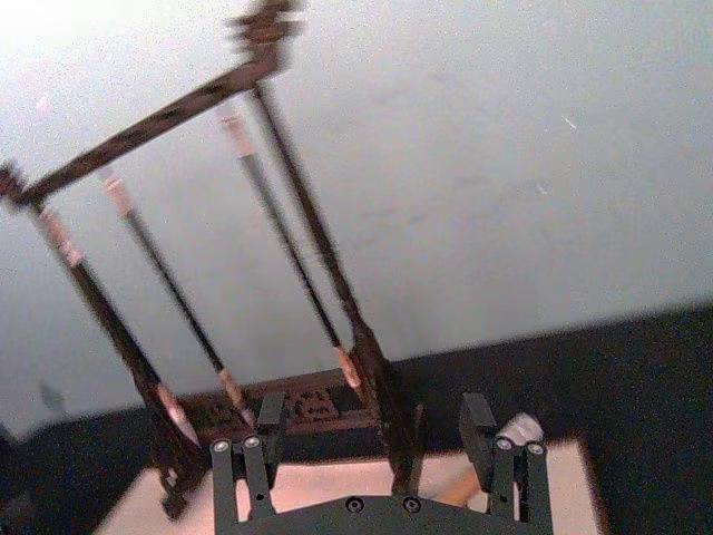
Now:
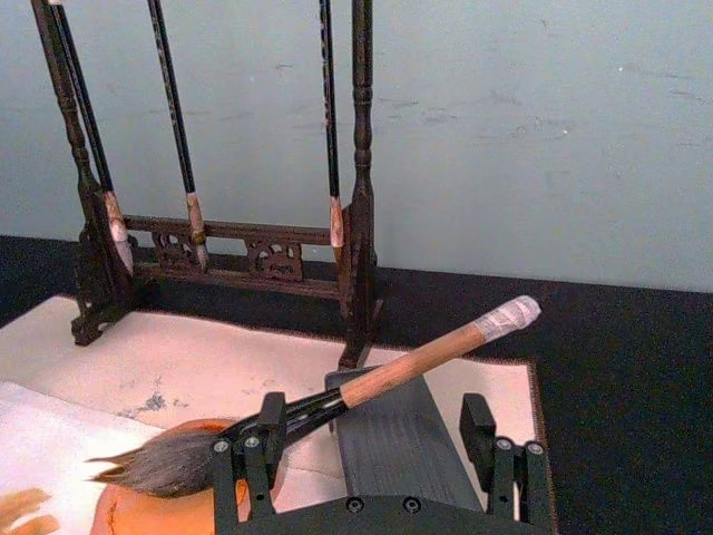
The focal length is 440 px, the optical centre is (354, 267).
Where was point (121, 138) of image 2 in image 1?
[165, 310]
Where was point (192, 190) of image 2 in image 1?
[221, 368]
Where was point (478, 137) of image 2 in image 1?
[462, 219]
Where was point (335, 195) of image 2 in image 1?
[337, 345]
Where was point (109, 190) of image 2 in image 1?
[158, 382]
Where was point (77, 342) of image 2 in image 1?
[169, 517]
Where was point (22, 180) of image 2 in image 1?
[101, 364]
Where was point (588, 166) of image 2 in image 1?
[578, 212]
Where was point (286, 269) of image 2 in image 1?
[323, 409]
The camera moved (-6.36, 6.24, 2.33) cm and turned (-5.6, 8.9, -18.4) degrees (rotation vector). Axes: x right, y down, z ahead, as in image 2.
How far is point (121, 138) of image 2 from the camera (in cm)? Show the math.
Same point in image 1: (165, 310)
Lens distortion: small
Without the rotation = (165, 310) rotated by (5.6, -8.9, 18.4) degrees = (81, 191)
Parallax in y = 191 - 138 = 53 px
Pixels from centre = 191 - 267 = -76 px
Depth = (focal length * move down - pixels from centre * move ahead) / parallax = (440 * 6.24 - (-76) * 2.33) / 53 = (2745.6 - (-177.08)) / 53 = 2922.68 / 53 = 55.1 cm
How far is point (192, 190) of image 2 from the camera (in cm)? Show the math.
Same point in image 1: (221, 368)
Lens distortion: small
Without the rotation = (221, 368) rotated by (5.6, -8.9, 18.4) degrees = (125, 269)
Parallax in y = 269 - 190 = 79 px
Pixels from centre = 269 - 267 = 2 px
Depth = (focal length * move down - pixels from centre * move ahead) / parallax = (440 * 6.24 - 2 * 2.33) / 79 = (2745.6 - 4.66) / 79 = 2740.94 / 79 = 34.7 cm
